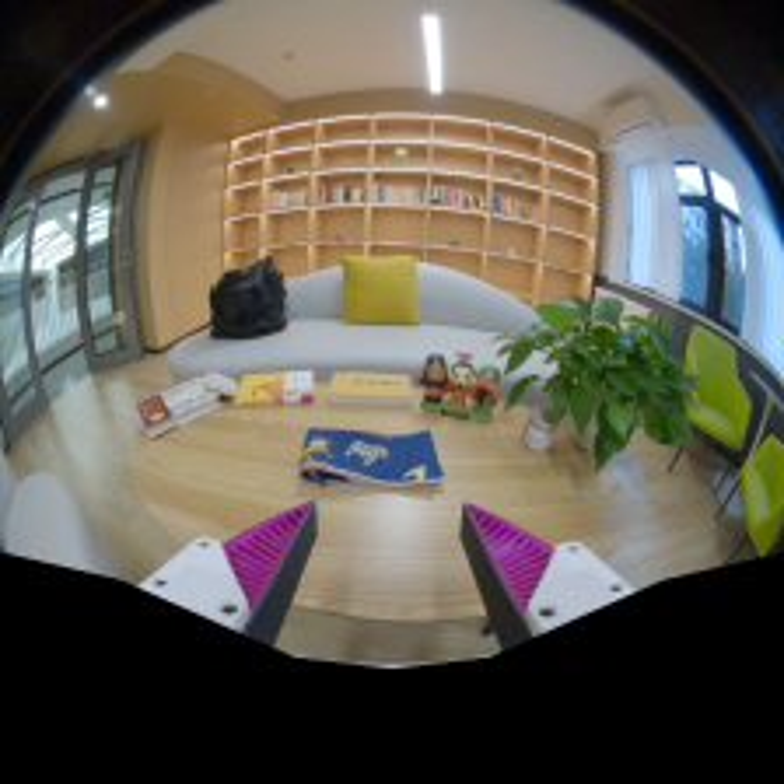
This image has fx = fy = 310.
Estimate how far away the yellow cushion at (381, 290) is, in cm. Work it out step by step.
True span ≈ 36.2 cm
Edge pixels: (344, 290), (414, 290)
Span in the image = 414 - 344 = 70 px
Depth = focal length × true span / span in the image = 310 × 36.2 / 70 = 160.3 cm
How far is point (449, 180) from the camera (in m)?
2.439
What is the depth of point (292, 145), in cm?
220.4
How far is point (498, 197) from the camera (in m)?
2.439
